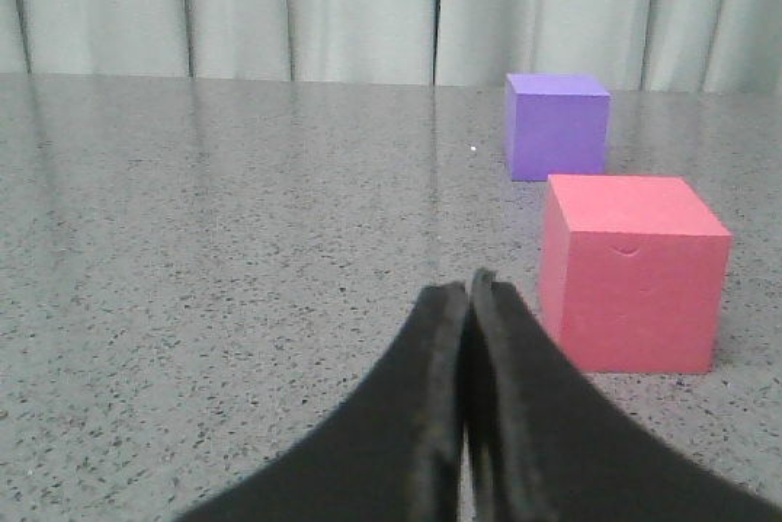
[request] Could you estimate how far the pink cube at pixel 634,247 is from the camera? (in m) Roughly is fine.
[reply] I'd say 0.26 metres.
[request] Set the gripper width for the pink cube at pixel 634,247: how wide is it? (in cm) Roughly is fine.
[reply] 8 centimetres wide.
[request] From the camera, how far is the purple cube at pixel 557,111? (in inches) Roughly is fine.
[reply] Roughly 18 inches from the viewpoint.
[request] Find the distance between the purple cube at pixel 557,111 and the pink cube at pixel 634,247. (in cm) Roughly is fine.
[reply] My estimate is 21 centimetres.
